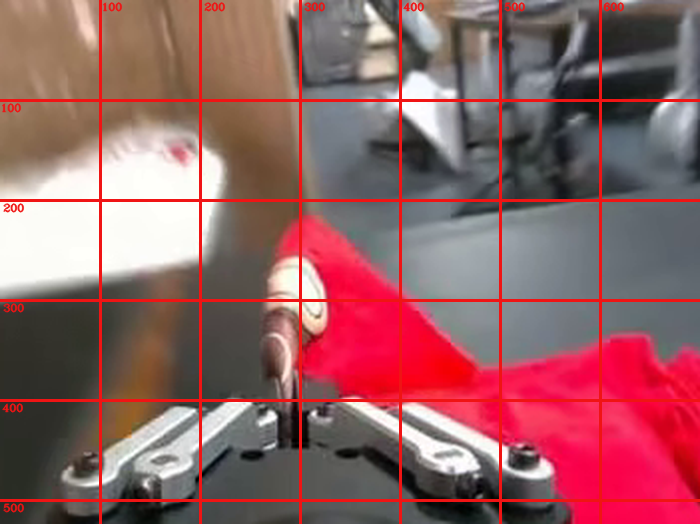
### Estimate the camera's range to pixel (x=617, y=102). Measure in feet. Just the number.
12.8

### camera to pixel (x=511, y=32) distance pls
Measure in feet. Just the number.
7.7

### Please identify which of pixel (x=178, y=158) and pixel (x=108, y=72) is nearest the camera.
pixel (x=178, y=158)

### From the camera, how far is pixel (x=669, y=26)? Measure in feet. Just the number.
12.1

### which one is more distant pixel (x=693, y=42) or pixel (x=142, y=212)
pixel (x=693, y=42)

